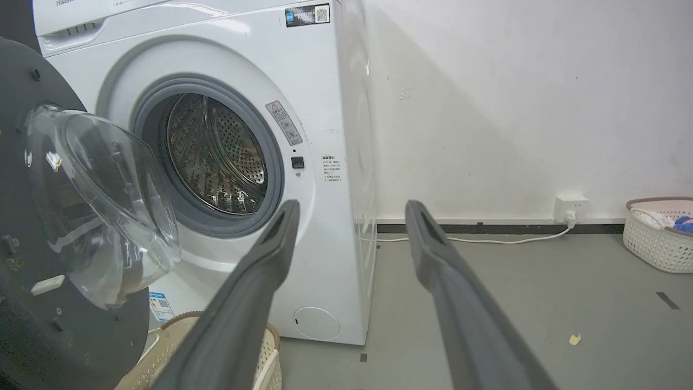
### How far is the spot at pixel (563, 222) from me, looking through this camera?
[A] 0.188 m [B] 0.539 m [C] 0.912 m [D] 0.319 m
C

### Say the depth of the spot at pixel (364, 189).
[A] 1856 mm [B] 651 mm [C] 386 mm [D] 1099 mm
B

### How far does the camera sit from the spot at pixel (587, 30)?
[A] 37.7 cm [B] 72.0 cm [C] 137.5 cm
B

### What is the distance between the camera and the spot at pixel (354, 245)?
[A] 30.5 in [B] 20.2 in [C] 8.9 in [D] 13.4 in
B

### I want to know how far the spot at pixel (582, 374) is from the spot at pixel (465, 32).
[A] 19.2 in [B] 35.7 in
B

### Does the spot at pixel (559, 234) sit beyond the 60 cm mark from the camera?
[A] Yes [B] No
A

